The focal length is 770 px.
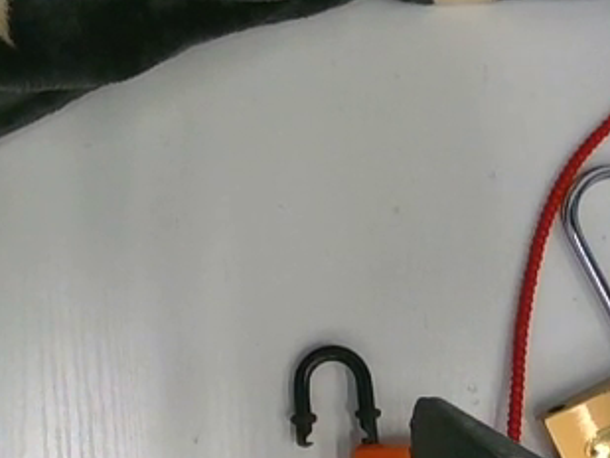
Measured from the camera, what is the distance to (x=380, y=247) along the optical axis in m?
0.33

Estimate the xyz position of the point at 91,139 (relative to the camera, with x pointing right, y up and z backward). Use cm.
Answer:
(-9.1, 3.8, -32.6)

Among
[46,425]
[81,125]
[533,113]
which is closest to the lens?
[46,425]

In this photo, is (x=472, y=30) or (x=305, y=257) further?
(x=472, y=30)

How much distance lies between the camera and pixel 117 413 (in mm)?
309

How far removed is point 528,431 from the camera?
0.33m

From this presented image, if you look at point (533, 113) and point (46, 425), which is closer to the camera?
point (46, 425)

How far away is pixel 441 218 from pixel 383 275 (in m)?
0.03

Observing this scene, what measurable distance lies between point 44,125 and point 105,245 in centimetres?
5.8

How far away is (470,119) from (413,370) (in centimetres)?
10.9

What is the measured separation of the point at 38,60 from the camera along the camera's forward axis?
246 millimetres

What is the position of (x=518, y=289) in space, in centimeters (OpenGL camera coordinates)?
(8.8, -2.6, -33.5)

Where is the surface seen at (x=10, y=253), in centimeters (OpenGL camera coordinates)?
(-12.4, -1.0, -31.5)

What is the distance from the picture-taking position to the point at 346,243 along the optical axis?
33.0 centimetres

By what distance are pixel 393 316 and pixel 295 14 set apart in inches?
5.20

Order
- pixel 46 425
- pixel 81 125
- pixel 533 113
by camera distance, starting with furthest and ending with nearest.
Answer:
pixel 533 113
pixel 81 125
pixel 46 425

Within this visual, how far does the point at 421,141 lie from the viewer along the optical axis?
1.119 feet

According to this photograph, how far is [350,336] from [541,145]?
11.5cm

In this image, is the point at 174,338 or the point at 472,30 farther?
the point at 472,30

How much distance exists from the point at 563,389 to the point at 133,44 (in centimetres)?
22.1

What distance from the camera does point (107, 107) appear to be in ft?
1.08

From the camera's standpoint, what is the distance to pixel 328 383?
0.32m

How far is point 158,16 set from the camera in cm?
26.7
